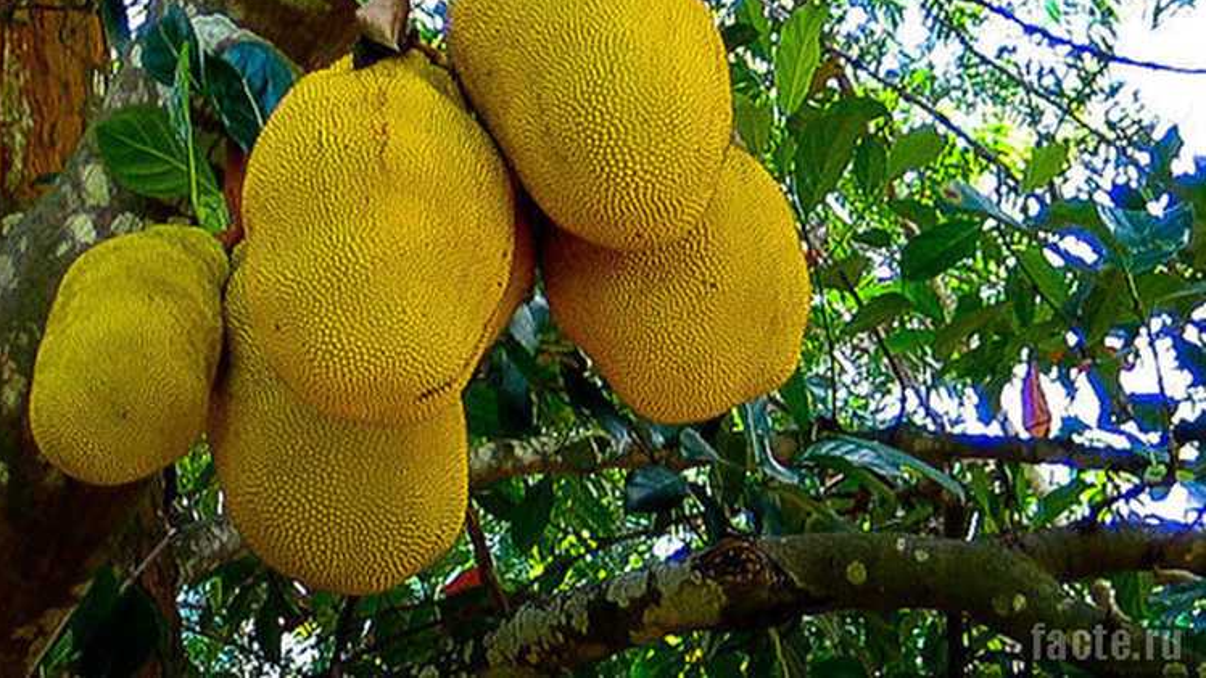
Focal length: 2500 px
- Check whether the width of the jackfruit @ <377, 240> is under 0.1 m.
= no
